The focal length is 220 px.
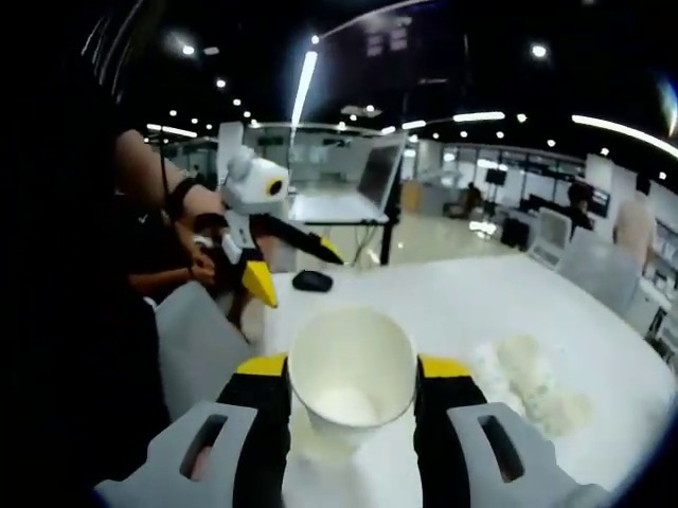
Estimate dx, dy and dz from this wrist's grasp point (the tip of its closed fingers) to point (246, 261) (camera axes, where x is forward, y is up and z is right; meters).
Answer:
(0.085, 0.051, -0.116)

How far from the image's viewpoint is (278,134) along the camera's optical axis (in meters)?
4.931

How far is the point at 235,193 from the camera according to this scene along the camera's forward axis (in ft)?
0.791

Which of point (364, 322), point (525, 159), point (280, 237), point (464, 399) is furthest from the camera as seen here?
point (525, 159)

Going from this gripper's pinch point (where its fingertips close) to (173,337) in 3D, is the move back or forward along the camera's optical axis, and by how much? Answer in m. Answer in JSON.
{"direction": "forward", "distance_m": 0.043}

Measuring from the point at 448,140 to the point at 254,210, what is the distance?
6.283 metres

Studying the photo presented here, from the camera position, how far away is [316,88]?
139.02 inches

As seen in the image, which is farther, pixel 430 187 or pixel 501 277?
pixel 430 187

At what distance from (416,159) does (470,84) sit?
2.807 meters

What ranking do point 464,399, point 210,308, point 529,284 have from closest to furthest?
point 464,399 < point 210,308 < point 529,284

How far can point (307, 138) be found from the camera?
5138mm

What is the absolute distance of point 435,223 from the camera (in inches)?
176.05

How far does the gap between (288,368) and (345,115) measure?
6117 millimetres

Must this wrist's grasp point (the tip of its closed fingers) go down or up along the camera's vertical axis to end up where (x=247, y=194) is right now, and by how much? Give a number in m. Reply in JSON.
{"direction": "up", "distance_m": 0.132}

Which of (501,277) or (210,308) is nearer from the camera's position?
(210,308)

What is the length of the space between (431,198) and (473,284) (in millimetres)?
4770

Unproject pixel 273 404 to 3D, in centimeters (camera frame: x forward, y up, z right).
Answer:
(6.3, -5.1, -2.6)

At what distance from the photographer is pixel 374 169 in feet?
2.250

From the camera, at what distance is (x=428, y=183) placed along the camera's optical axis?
5.043m

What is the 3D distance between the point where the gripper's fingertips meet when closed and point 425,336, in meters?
0.317

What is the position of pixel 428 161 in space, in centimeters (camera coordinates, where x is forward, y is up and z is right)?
(525.3, 252.2, 205.7)

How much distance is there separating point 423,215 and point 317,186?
271.0 centimetres

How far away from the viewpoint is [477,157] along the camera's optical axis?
181.43 inches

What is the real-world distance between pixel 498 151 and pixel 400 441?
6052mm

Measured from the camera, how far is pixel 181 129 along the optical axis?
3985 mm

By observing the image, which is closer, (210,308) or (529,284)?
(210,308)

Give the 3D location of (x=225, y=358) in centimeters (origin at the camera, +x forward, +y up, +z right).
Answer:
(23.8, -13.0, -16.1)
